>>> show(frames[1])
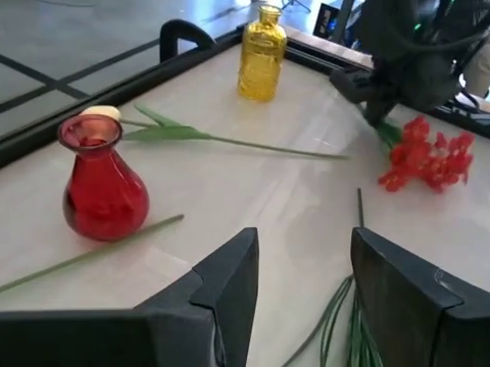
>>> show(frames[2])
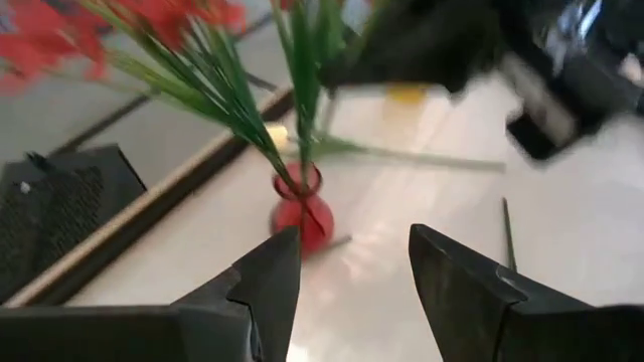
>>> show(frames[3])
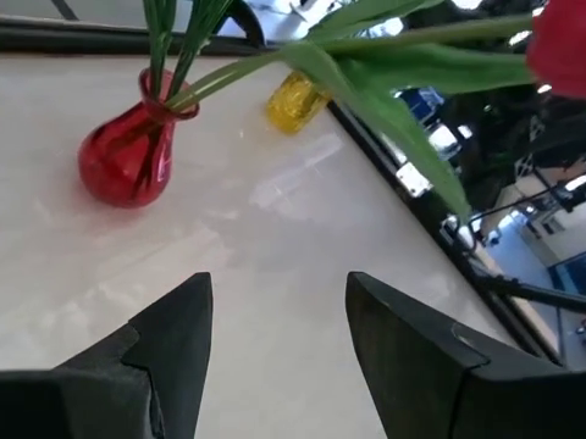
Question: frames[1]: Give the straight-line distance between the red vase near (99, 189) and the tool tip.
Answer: The red vase near (99, 189) is 211 mm away.

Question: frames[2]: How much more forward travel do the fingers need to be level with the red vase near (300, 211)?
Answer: Around 179 mm to go.

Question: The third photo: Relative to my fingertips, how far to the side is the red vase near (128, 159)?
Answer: 92 mm to the left or so.

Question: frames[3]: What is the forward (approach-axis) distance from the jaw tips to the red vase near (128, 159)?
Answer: 184 mm along the approach axis.

